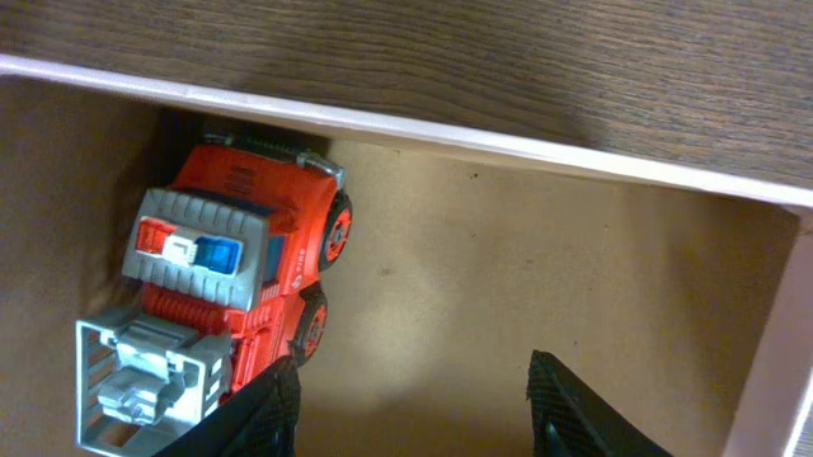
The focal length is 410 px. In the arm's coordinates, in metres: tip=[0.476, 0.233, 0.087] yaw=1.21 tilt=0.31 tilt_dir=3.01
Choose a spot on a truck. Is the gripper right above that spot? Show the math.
Truck: at (241, 230)
Where the gripper would land: (418, 277)
Gap right in the image ≈ -0.051 m
Gap up in the image ≈ 0.030 m
Image right, in the arm's axes = (cos(yaw), sin(yaw)) = (cos(1.21), sin(1.21)) = (0.353, 0.936)
Image up, in the arm's axes = (-sin(yaw), cos(yaw)) = (-0.936, 0.353)
Move = gap right × image right + gap up × image up = -0.051 × (0.353, 0.936) + 0.030 × (-0.936, 0.353) = (-0.046, -0.037) m
New position = tip + move = (0.476, 0.233) + (-0.046, -0.037) = (0.430, 0.196) m
Length of the move = √((-0.046)² + (-0.037)²) = 0.059 m
Lined up (within 0.02 m)? 0.059 ≥ 0.02, so no
